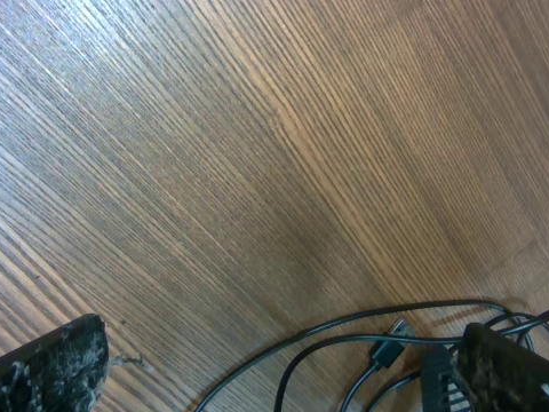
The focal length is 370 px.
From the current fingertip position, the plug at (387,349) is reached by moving 6.1 cm right, 10.5 cm down and 9.4 cm forward.
